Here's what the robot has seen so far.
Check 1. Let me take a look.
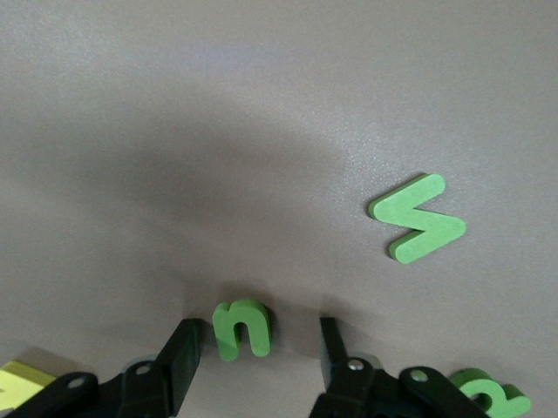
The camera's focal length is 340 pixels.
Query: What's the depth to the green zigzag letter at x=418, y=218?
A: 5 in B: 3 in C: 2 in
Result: A
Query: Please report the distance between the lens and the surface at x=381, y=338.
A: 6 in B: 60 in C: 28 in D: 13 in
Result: A
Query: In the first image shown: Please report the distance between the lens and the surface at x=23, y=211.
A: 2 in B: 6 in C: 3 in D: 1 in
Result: B
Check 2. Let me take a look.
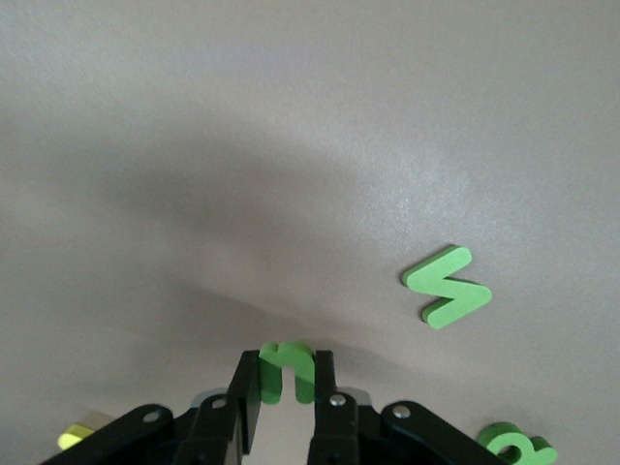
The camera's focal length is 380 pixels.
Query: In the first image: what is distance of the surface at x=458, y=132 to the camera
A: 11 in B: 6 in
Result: B
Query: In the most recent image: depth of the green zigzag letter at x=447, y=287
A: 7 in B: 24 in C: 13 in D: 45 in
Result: A
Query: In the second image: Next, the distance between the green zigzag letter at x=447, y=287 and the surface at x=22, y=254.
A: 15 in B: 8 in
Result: B
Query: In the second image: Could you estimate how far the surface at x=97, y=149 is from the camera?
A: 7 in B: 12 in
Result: A
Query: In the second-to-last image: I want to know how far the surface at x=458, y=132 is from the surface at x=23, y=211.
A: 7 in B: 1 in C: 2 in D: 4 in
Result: A
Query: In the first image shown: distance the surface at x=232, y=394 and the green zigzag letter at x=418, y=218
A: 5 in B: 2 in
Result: A
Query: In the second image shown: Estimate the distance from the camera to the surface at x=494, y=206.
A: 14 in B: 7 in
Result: B
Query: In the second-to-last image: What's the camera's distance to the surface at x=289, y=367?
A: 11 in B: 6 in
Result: B
